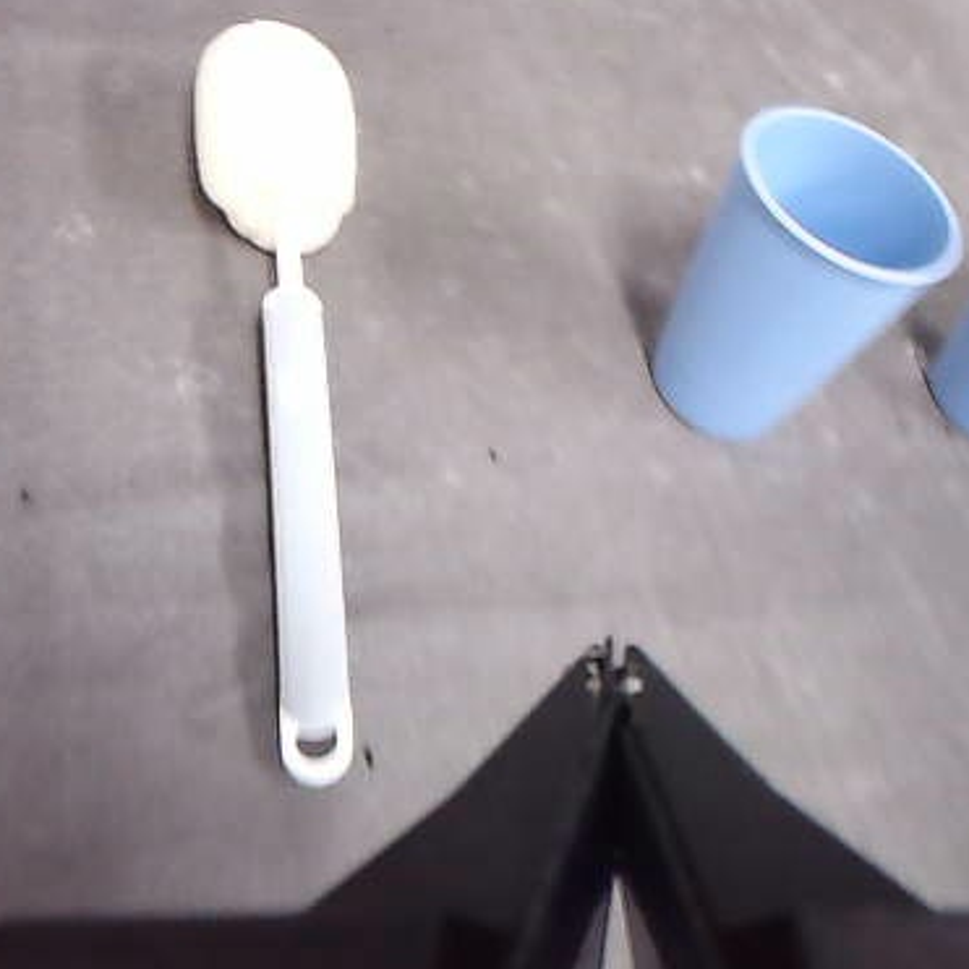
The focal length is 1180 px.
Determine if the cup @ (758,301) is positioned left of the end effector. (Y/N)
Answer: N
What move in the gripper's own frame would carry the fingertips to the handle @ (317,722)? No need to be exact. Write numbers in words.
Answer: left eighty-one millimetres, down one hundred twelve millimetres, forward one hundred sixty-four millimetres
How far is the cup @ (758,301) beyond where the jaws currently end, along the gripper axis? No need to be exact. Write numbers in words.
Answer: two hundred seventy-seven millimetres
